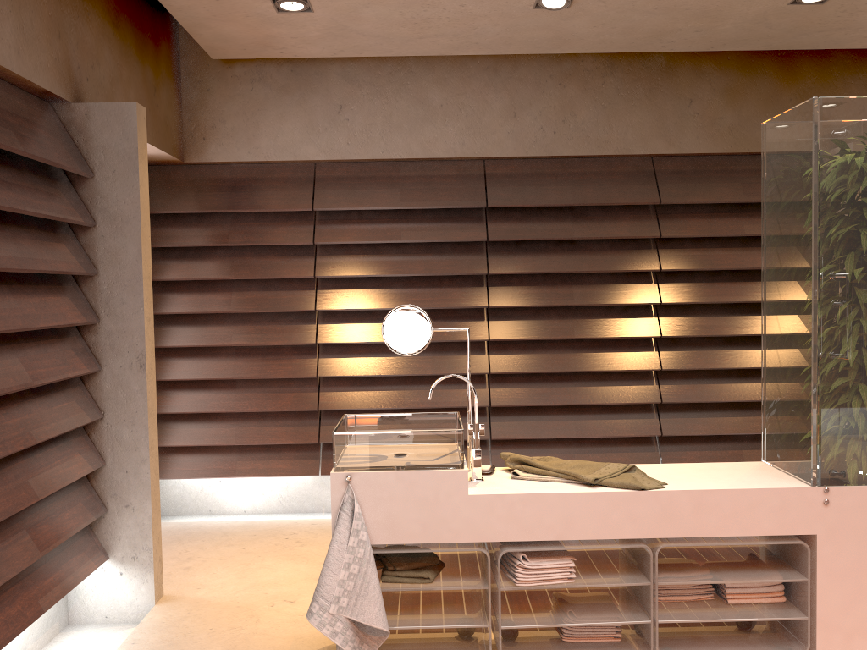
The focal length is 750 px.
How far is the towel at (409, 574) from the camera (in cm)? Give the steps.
Endpoints: (380, 578), (441, 571)
True size ≈ 20.0 cm
Size in the image = √((441 - 380)² + (578 - 571)²) = 61 px
Distance from the camera = focal length · true size / size in the image = 750 · 20.0 / 61 = 245.9 cm
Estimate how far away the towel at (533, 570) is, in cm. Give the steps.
Endpoints: (502, 569), (575, 567)
True size ≈ 23.8 cm
Size in the image = √((575 - 502)² + (569 - 567)²) = 73 px
Distance from the camera = focal length · true size / size in the image = 750 · 23.8 / 73 = 244.5 cm
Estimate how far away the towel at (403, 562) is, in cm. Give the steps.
Endpoints: (376, 562), (440, 560)
True size ≈ 21.4 cm
Size in the image = √((440 - 376)² + (562 - 560)²) = 64 px
Distance from the camera = focal length · true size / size in the image = 750 · 21.4 / 64 = 250.8 cm
